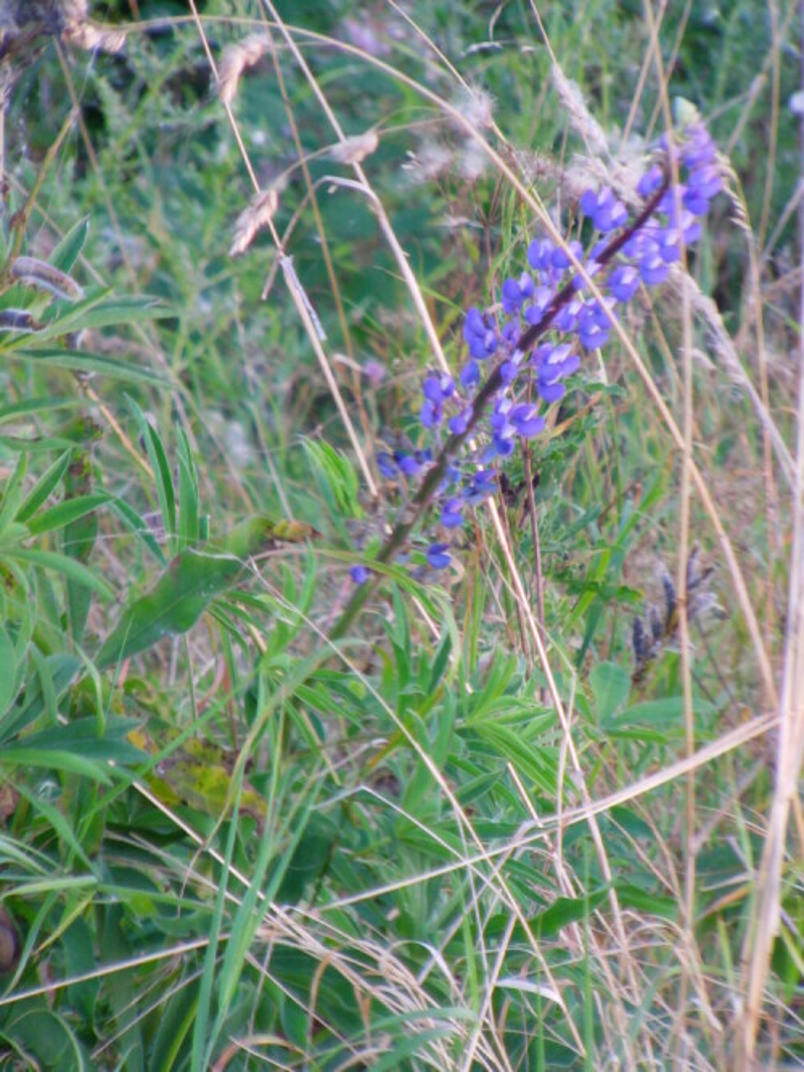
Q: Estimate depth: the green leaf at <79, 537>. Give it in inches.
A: Close to 34.8 in.
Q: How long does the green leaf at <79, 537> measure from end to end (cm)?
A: About 8.9 cm.
